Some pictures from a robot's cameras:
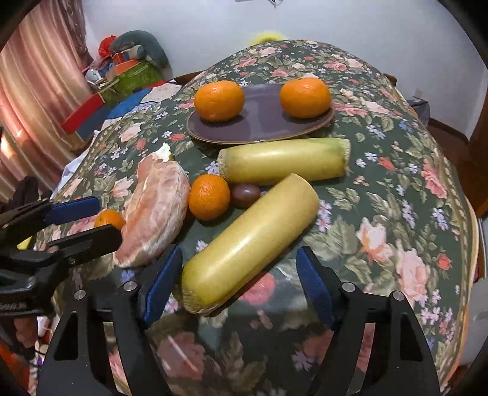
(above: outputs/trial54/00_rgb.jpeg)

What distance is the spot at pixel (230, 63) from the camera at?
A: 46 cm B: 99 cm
A

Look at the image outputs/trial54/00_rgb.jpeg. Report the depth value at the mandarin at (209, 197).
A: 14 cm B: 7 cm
A

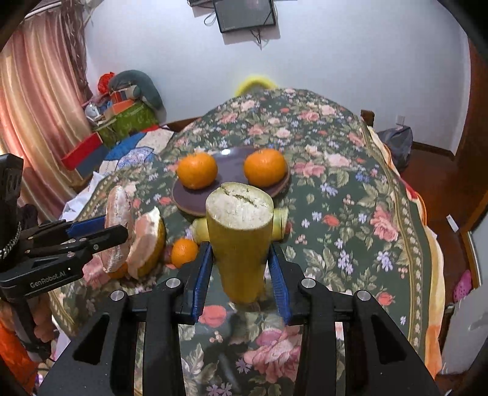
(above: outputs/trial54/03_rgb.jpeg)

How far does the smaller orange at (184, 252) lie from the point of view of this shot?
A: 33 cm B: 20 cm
B

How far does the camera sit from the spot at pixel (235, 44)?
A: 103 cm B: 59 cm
A

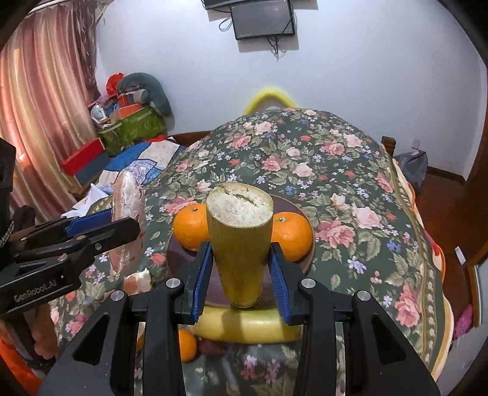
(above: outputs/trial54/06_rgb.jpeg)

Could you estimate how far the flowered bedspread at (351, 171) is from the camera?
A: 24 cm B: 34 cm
B

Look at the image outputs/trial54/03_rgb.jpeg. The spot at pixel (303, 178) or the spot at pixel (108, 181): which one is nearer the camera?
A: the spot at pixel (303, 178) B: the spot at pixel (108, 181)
A

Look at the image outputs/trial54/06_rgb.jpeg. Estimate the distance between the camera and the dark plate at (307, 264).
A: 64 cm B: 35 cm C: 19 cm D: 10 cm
C

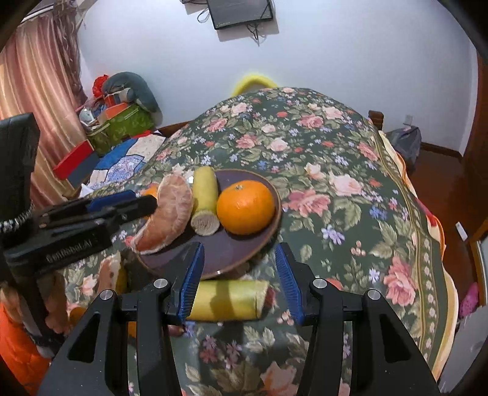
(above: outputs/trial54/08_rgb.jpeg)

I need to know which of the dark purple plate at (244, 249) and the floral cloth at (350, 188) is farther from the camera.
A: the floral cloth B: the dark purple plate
A

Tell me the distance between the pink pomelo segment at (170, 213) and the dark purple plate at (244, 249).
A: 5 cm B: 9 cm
B

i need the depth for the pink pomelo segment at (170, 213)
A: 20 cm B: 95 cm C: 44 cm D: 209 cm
A

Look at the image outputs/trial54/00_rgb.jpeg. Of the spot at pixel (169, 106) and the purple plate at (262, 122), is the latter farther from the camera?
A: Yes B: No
B

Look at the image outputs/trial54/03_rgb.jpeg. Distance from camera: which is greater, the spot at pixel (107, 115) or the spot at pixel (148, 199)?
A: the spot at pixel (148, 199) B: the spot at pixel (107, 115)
B

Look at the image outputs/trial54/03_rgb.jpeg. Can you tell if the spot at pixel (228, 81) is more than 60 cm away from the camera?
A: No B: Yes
B

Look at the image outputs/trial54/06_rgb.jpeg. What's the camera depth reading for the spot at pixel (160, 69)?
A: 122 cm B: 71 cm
A

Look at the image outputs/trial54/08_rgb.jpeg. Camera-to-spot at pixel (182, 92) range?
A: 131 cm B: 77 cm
A

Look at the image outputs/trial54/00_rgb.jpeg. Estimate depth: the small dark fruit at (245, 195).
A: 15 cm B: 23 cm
A

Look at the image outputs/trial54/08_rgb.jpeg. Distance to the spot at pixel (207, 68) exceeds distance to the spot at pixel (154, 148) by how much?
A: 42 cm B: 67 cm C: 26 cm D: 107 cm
C

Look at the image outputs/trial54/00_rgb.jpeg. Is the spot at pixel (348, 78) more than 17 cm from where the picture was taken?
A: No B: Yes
B

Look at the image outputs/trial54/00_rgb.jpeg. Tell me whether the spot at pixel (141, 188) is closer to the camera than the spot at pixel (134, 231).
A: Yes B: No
B

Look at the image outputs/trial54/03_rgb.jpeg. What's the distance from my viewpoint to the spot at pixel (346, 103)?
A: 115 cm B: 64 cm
A

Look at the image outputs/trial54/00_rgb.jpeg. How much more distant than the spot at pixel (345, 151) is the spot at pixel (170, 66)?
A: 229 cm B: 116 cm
B

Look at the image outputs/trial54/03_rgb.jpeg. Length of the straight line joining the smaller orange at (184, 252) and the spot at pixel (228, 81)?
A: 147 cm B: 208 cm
A

